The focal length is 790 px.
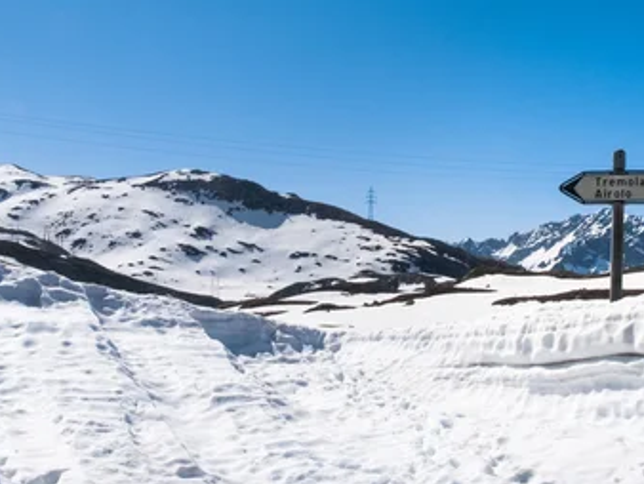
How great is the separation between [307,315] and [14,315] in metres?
24.4

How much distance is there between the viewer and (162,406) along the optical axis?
39.2 ft

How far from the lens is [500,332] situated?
47.0ft

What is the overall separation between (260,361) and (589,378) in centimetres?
845

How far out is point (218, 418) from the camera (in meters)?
11.7

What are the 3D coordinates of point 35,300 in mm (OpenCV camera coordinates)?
(-5776, 1175, 16064)

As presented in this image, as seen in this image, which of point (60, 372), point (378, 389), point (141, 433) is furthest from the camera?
point (378, 389)

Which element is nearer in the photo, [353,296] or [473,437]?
[473,437]

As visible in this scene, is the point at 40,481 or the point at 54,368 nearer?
the point at 40,481

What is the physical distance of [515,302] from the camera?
98.5 feet

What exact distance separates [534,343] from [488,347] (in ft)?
5.24

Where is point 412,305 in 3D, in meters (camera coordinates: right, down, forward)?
(3.95, 2.78, 34.03)

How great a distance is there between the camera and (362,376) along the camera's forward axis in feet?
56.1

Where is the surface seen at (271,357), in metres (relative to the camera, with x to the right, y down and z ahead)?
(-1.17, 2.71, 18.51)

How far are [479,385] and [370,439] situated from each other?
3.62 m

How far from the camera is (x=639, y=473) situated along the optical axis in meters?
8.31

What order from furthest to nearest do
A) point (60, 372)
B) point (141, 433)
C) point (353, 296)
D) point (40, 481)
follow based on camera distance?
1. point (353, 296)
2. point (60, 372)
3. point (141, 433)
4. point (40, 481)

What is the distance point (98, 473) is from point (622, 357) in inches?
274

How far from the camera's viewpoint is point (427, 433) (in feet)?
37.2

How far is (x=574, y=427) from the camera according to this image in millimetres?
10612

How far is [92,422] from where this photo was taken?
9.73 meters

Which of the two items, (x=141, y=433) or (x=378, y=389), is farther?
(x=378, y=389)

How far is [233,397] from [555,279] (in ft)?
118
